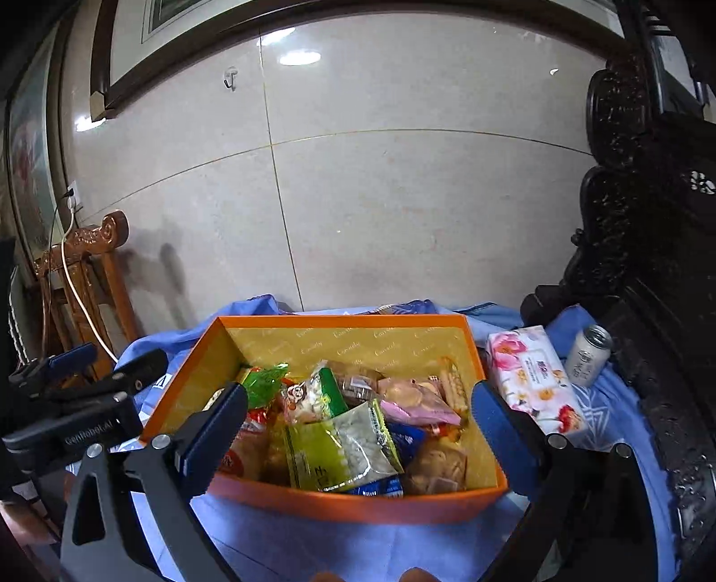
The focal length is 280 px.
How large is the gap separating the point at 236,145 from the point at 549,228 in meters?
0.51

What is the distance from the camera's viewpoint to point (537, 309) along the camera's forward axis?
34.2 cm

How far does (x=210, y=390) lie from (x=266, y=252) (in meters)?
0.25

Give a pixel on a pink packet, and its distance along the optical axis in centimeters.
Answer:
(417, 403), 26.0 centimeters

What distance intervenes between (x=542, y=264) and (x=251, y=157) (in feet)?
1.67

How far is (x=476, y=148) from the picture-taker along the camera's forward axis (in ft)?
1.08

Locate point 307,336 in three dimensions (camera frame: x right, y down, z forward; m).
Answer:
(-0.067, 0.060, 0.359)

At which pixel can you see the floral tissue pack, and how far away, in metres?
(534, 381), 0.249 metres

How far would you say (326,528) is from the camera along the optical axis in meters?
0.21

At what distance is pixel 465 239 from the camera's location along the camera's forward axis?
0.40 meters

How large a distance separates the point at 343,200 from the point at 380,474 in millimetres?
354

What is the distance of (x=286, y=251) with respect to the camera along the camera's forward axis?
0.45 meters

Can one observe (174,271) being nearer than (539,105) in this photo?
No

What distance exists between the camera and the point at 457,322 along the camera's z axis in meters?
0.32

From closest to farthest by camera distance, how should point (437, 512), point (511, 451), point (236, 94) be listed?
point (511, 451), point (437, 512), point (236, 94)

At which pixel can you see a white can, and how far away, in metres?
(588, 356), 0.276 metres

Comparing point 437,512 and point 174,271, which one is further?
point 174,271

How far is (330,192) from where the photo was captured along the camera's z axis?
0.39 meters

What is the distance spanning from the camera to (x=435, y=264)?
431mm

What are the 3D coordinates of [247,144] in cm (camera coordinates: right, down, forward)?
(-17.0, -22.9, 36.4)
